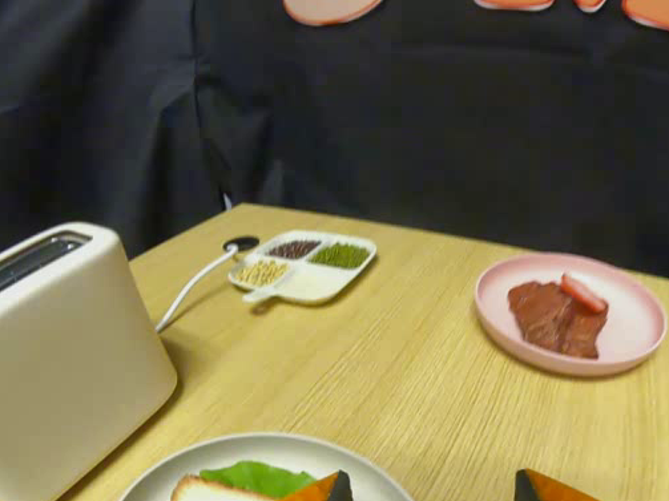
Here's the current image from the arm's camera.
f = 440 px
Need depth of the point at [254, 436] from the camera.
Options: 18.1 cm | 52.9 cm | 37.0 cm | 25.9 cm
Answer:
25.9 cm
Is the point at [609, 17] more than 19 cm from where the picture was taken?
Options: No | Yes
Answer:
Yes
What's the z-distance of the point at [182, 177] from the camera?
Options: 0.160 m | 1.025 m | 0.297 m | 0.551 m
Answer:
1.025 m
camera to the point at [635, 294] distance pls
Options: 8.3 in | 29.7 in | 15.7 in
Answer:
15.7 in
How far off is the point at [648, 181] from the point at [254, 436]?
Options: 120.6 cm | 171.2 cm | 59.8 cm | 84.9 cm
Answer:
59.8 cm
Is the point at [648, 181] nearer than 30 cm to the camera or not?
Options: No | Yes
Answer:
No
